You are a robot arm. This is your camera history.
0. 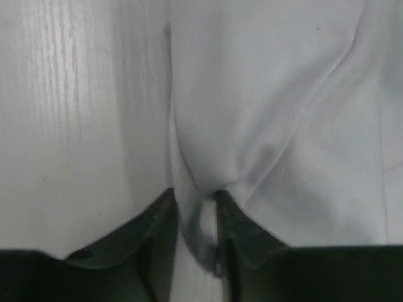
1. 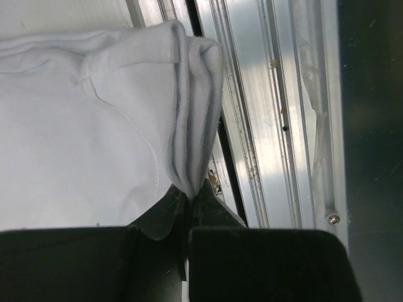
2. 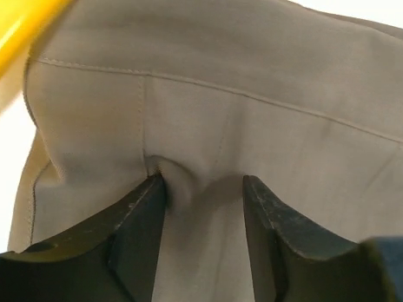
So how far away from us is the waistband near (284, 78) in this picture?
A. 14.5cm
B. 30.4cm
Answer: A
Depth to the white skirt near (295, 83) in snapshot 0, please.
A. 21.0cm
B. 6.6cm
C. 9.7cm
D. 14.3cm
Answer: D
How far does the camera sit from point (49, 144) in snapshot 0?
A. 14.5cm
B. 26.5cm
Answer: A
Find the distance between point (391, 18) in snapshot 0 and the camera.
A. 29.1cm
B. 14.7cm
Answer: B
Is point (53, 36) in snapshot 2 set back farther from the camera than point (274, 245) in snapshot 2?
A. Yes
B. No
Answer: A
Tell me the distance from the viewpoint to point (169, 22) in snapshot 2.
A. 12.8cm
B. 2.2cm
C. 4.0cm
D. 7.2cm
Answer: A
